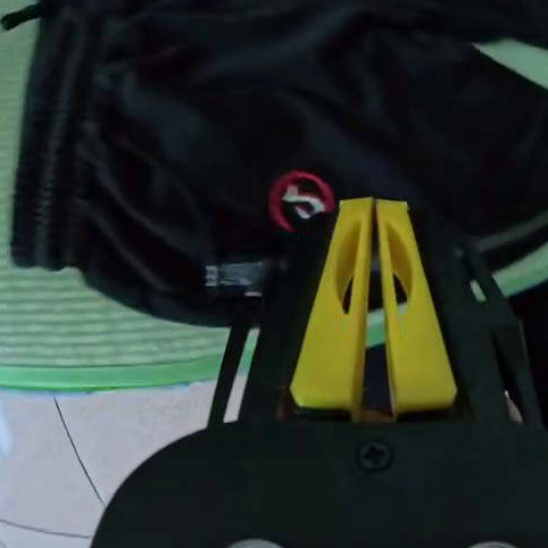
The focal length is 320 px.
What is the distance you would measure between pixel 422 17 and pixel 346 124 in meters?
0.201

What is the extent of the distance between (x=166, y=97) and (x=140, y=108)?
0.075ft

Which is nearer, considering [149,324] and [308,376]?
[308,376]

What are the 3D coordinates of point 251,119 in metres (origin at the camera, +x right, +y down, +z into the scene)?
(-0.023, -0.123, 0.245)

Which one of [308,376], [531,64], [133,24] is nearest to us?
[308,376]

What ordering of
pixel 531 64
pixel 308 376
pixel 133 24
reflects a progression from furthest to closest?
pixel 531 64, pixel 133 24, pixel 308 376

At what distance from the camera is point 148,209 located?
0.778 ft

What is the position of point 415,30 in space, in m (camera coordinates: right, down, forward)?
(0.147, -0.281, 0.271)

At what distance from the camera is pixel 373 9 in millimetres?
258

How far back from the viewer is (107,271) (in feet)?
0.779

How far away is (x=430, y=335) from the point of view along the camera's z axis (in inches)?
2.76

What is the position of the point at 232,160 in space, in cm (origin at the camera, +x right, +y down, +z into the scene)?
(-3.6, -8.7, 24.6)

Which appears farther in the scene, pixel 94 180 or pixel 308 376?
pixel 94 180

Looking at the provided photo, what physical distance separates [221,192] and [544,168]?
17.09 inches

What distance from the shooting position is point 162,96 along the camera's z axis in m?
0.230

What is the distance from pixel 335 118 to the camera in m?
0.257

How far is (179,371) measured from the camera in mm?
268

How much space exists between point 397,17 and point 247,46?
0.186 metres

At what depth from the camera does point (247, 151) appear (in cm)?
24.7

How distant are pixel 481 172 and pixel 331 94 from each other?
19.7cm

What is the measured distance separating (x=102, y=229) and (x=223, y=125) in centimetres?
12.3

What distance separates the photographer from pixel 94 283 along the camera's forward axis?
0.780 feet
